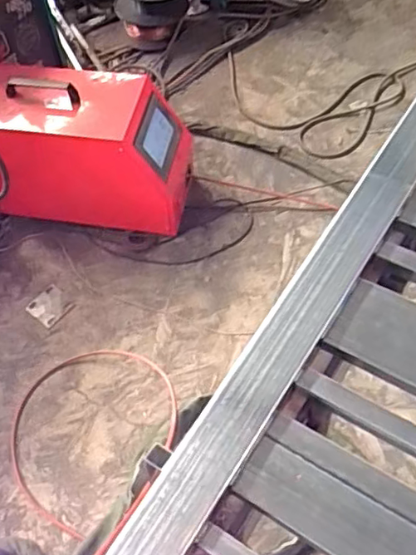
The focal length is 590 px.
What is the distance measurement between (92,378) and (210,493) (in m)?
1.04

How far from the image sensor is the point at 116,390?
1441mm

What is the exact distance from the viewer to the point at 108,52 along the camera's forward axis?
2185 millimetres

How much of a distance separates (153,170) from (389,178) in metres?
0.96

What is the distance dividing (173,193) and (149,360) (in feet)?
1.53

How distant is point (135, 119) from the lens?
152.8cm

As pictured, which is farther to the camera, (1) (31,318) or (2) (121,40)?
(2) (121,40)

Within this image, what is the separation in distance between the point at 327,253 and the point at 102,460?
0.95m

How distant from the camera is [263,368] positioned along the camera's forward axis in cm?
52.1

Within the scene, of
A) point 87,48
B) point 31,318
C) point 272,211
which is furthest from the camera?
point 87,48

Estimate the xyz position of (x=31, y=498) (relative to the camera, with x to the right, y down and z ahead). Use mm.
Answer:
(-400, 502, 1294)

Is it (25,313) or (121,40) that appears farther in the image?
(121,40)

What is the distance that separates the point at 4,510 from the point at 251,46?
1.73 metres

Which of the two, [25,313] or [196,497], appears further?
[25,313]

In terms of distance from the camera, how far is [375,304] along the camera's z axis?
570 mm

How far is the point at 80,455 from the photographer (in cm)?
135.0

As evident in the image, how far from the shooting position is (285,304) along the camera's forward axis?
21.84 inches

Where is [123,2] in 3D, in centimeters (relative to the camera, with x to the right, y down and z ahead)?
(-30.2, -96.9, 211.3)

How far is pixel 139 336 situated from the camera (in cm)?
152.6

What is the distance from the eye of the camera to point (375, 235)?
59.2 centimetres

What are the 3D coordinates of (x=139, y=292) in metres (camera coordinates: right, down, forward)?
(-0.190, 0.043, 1.615)

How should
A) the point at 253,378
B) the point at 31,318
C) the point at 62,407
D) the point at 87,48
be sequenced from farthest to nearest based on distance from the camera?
the point at 87,48
the point at 31,318
the point at 62,407
the point at 253,378

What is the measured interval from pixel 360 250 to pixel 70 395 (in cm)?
104.2
